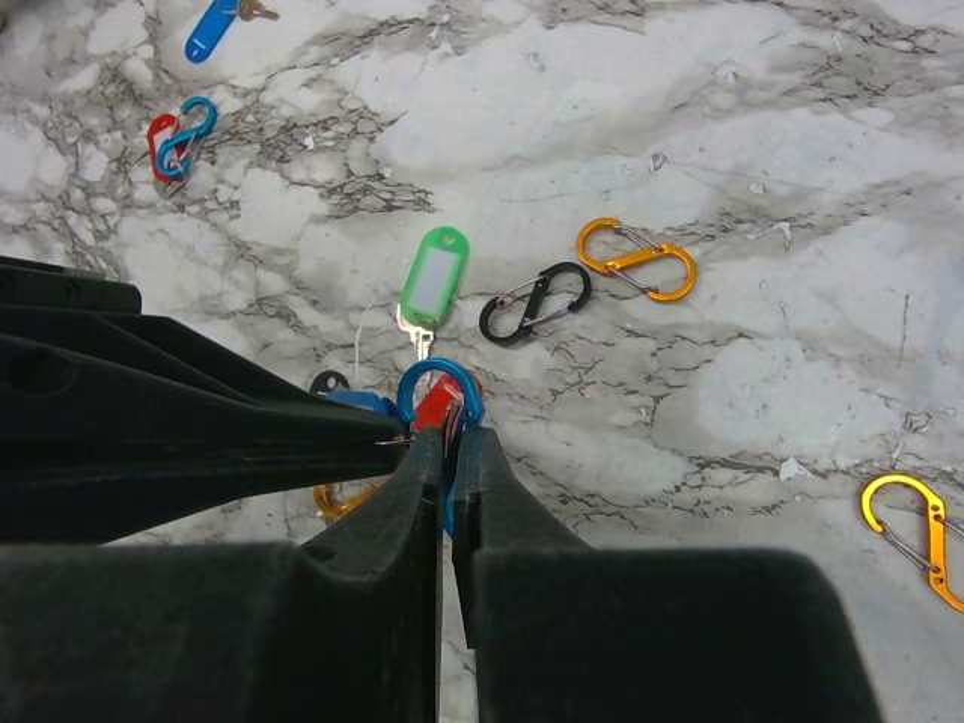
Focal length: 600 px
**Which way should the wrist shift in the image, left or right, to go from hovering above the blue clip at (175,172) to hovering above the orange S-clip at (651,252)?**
Right

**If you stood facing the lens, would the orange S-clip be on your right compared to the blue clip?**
No

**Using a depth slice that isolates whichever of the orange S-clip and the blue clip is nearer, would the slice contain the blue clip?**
No

